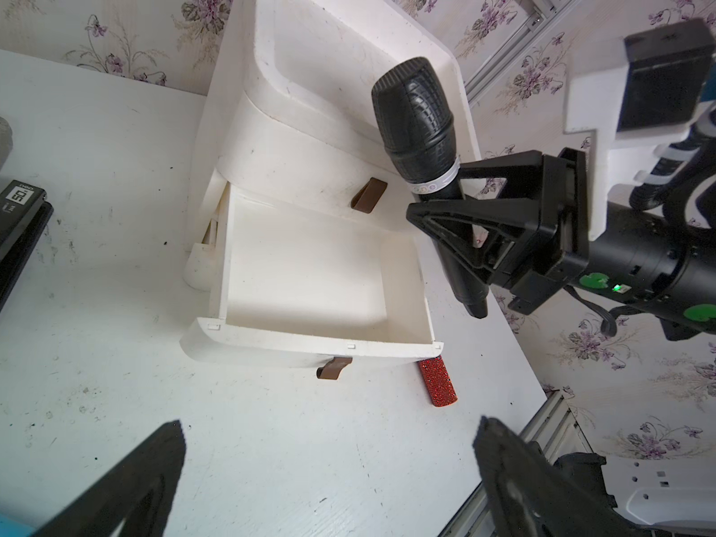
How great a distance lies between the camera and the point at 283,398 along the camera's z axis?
1.191 ft

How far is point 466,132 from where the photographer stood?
0.335 metres

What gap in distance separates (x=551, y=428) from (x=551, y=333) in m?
0.209

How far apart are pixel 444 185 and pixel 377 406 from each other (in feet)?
1.097

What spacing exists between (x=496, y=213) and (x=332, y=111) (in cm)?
12.6

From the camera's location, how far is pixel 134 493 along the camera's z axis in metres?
0.069

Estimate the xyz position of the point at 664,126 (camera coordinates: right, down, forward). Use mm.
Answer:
(130, -57, 139)

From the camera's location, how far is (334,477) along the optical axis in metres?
0.364

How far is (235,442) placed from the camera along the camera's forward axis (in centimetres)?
31.3

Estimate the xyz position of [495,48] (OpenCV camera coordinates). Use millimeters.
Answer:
(326, -495, 746)

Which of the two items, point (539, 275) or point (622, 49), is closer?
point (622, 49)

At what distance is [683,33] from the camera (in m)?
0.137

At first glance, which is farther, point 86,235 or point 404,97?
point 86,235

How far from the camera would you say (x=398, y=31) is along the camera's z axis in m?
0.314

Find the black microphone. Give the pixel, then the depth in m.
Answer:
(417, 126), 0.185 m

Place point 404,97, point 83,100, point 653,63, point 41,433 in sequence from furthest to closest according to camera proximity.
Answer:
point 83,100 → point 41,433 → point 404,97 → point 653,63

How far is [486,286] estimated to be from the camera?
10.11 inches

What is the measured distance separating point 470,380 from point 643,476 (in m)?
0.237
